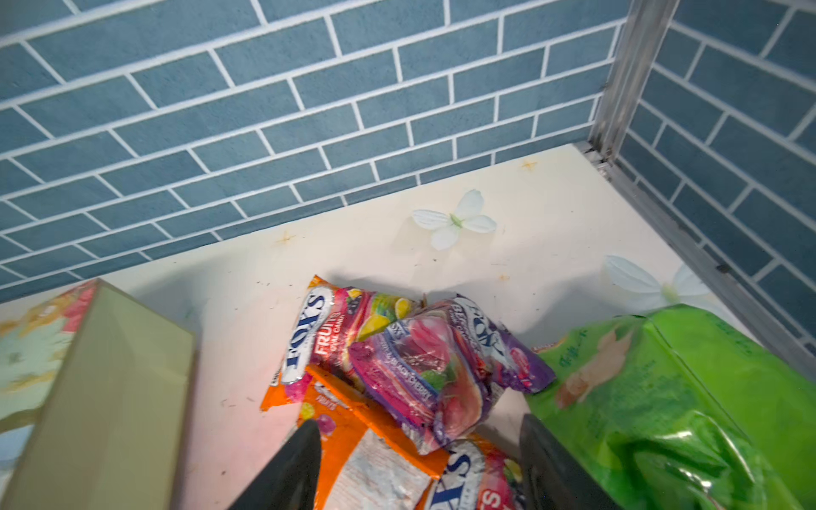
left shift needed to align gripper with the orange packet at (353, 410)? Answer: Yes
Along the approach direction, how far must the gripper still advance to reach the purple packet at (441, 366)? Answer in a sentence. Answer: Depth-wise, along the approach, the purple packet at (441, 366) lies in front of the fingers by 9.9 cm.
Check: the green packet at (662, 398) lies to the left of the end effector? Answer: No
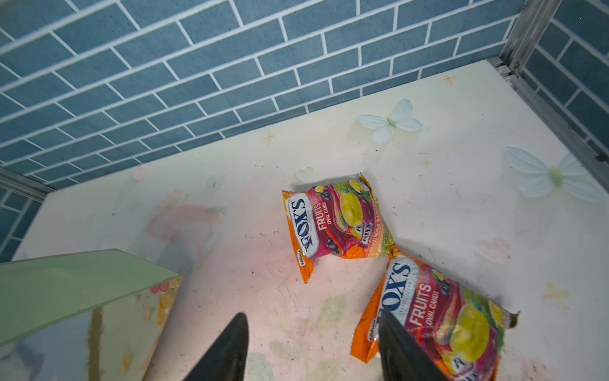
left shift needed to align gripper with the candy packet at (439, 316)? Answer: No
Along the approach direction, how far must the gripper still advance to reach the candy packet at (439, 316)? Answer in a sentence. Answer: Depth-wise, along the approach, the candy packet at (439, 316) lies in front of the fingers by 7.5 cm.
